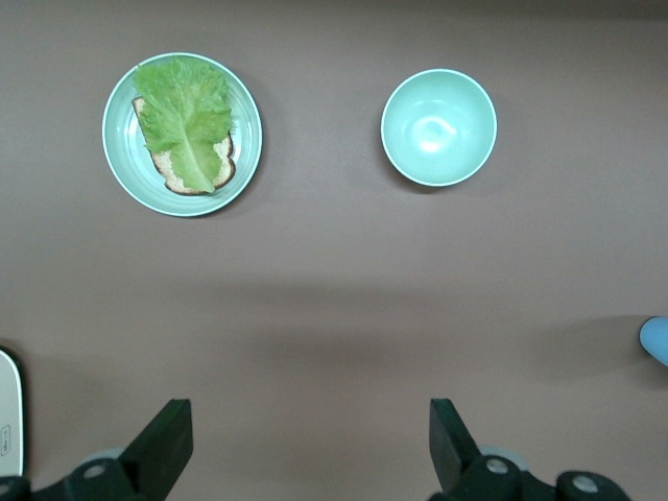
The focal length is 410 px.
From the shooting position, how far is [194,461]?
572 mm

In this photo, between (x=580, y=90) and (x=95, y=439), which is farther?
(x=95, y=439)

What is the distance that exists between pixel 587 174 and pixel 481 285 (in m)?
0.199

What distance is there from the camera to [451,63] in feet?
1.680

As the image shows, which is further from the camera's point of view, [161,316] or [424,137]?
[161,316]

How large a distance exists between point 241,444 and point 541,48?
66.3cm

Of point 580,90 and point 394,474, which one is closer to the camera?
point 580,90

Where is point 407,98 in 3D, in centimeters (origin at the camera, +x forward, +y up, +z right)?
(48.8, 18.9, 8.5)

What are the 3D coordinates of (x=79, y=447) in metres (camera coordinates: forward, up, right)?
(0.570, -0.273, -0.366)

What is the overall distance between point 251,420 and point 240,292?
182 mm

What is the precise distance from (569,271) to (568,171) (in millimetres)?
133

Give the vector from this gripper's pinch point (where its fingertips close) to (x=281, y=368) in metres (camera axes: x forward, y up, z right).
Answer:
(0.392, -0.094, -0.067)

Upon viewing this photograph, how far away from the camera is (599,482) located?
3.68 inches

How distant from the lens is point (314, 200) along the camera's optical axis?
1.744 ft

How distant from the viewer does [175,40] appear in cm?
51.1

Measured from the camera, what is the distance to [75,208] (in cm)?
53.4

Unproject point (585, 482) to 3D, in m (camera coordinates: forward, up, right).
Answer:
(0.094, -0.054, 0.058)

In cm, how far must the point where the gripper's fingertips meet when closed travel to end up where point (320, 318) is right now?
38.5

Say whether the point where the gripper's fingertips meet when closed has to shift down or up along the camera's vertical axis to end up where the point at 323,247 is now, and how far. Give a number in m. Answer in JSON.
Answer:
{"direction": "up", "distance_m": 0.072}

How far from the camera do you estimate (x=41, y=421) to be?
56.6 cm

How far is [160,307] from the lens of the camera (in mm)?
548

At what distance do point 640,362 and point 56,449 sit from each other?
0.827 m

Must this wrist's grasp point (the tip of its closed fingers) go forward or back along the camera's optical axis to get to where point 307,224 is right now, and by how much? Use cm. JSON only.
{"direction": "forward", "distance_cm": 37.1}

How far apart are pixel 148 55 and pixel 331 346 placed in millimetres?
447

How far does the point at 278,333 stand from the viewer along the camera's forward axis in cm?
55.1
